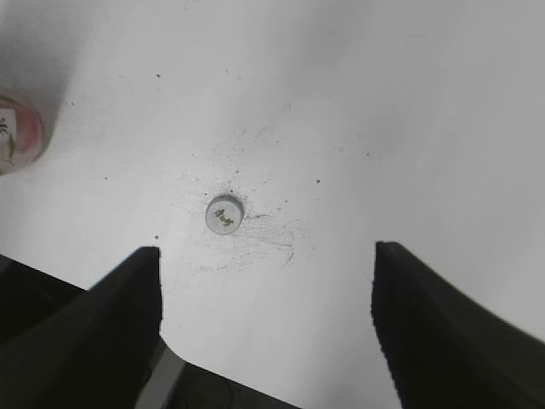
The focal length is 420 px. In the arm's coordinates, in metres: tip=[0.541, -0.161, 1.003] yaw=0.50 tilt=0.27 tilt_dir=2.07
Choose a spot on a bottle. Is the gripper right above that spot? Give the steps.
Bottle: pixel (21, 128)
Where the gripper would land: (265, 176)
Offset right in the picture: about -0.162 m
Offset up in the picture: about 0.039 m
Picture right, in the arm's axes = (cos(yaw), sin(yaw)) = (cos(0.50), sin(0.50)) = (0.878, 0.479)
Picture up, in the arm's axes = (-sin(yaw), cos(yaw)) = (-0.479, 0.878)
Move = offset right * picture right + offset up * picture up = -0.162 * (0.878, 0.479) + 0.039 * (-0.479, 0.878) = (-0.161, -0.043) m
New position = tip + move = (0.541, -0.161) + (-0.161, -0.043) = (0.380, -0.204) m
Distance to move = sqrt((-0.161)^2 + (-0.043)^2) = 0.167 m
Lined up (within 0.02 m)? 0.167 >= 0.02, so no
